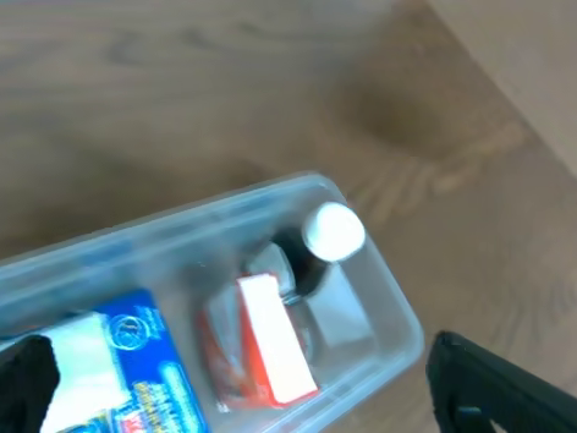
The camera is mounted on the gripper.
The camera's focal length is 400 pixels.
Which is in closer range of the fingertips, the container at (x=176, y=253) or the white cap at (x=334, y=230)?
Answer: The white cap.
